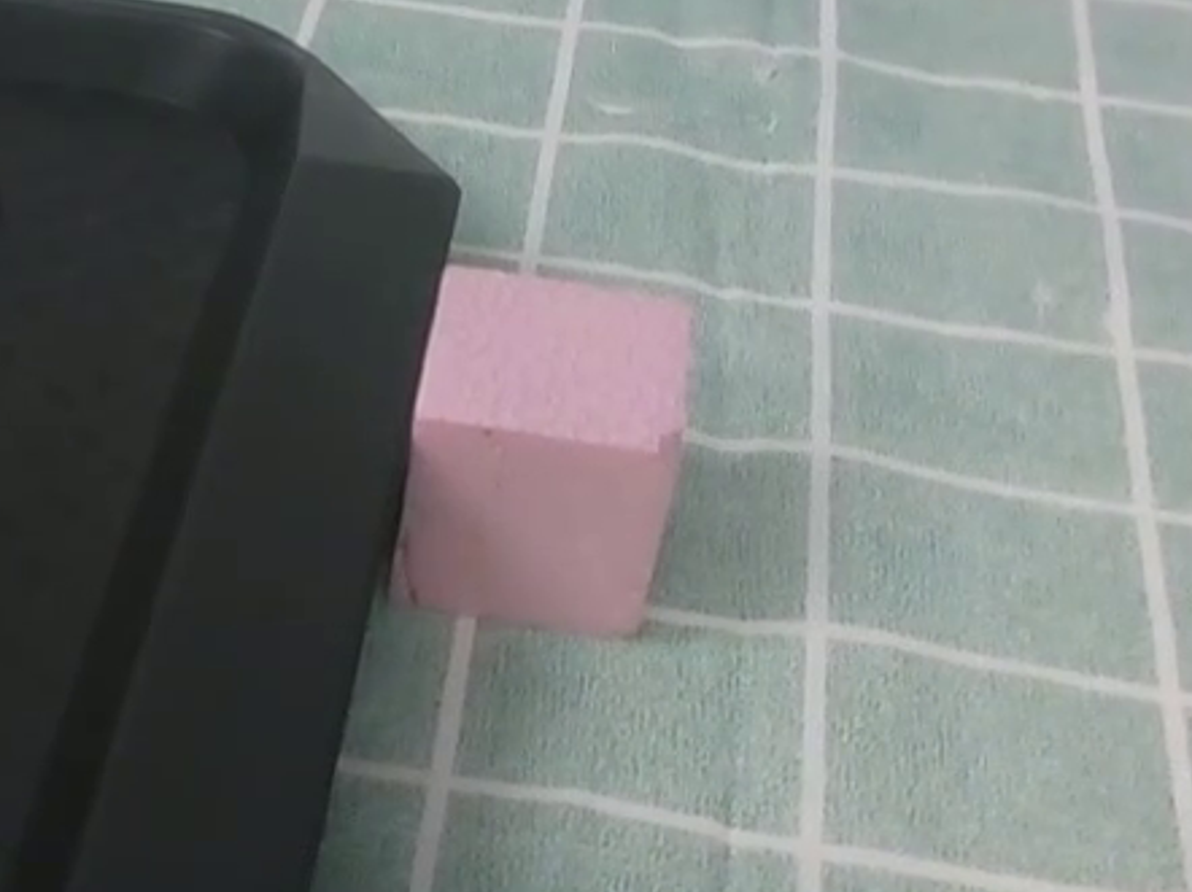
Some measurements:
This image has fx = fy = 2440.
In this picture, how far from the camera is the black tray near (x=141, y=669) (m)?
0.294 meters.
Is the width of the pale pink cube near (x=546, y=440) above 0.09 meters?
Nope.
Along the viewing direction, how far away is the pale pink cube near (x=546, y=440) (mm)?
324 millimeters.
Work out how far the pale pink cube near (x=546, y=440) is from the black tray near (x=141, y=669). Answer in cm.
6.7 centimeters.
